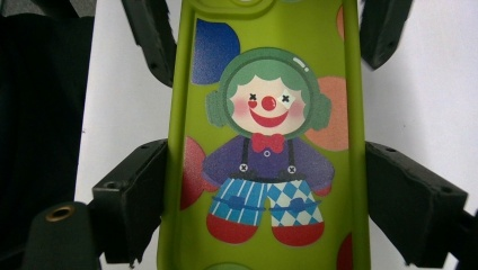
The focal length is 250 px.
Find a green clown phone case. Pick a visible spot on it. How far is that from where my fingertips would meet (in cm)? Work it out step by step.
Where the fingertips would meet: at (258, 153), depth ≈ 11.2 cm
Green clown phone case: at (266, 199), depth ≈ 7.8 cm
Ahead = object depth − fingertip depth = 7.8 − 11.2 = -3.4 cm
Right of the fingertips ≈ 0.0 cm
Down from the fingertips ≈ 1.2 cm
Total distance = √(ahead² + right² + down²) = √((-3.4)² + 0.0² + 1.2²) = 3.6 cm
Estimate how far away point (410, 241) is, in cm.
6.3
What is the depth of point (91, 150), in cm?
18.8
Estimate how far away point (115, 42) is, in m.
0.21
